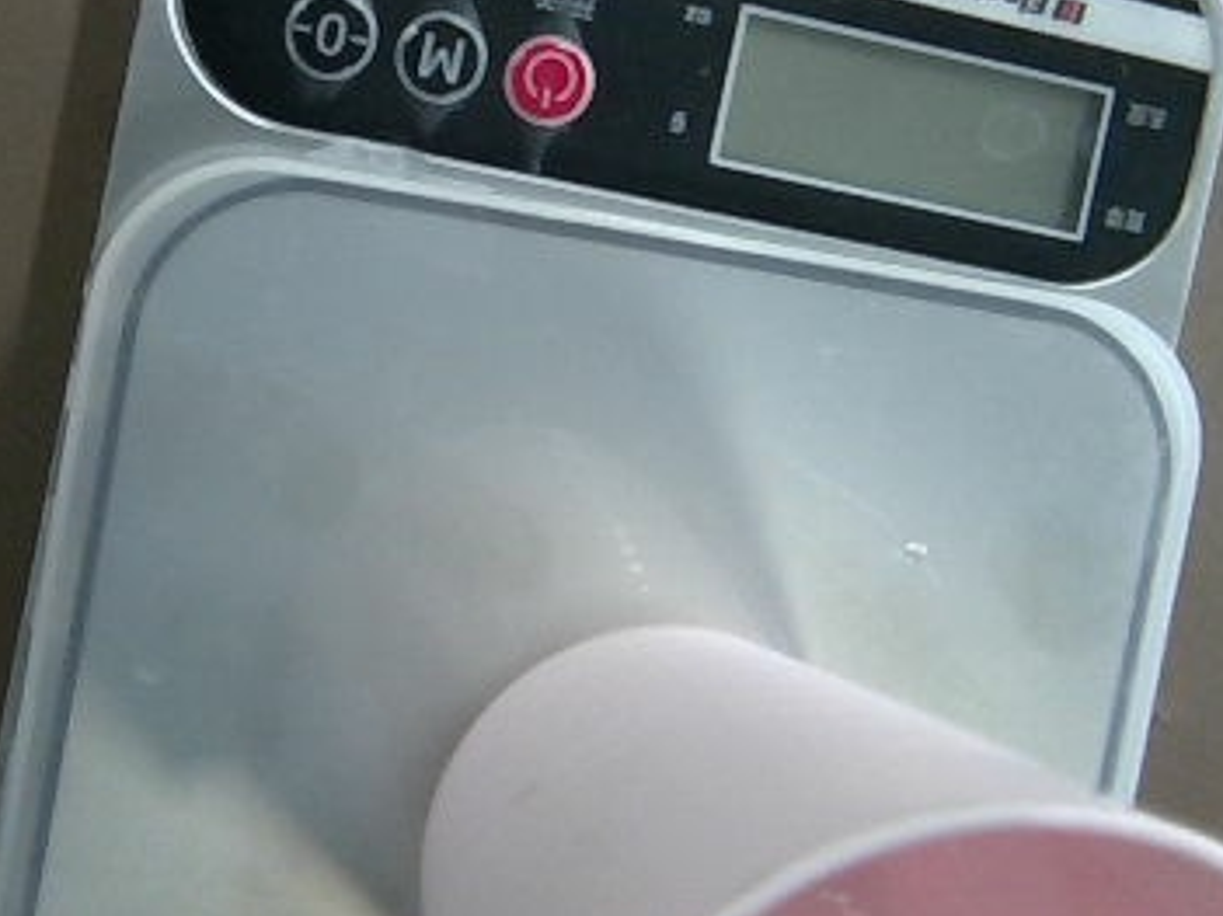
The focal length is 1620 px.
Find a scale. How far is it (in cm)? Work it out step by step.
Position in the image: (660, 214)
Endpoints: (71, 382), (1169, 595)
Size in pixels = √((1169 − 71)² + (595 − 382)²) = 1118 px
True size ≈ 14.4 cm
Depth = focal length × true size ÷ size in pixels = 1620 × 14.4 ÷ 1118 = 20.9 cm
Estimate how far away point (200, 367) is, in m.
0.19
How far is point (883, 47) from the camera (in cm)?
21.6
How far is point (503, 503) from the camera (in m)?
0.20
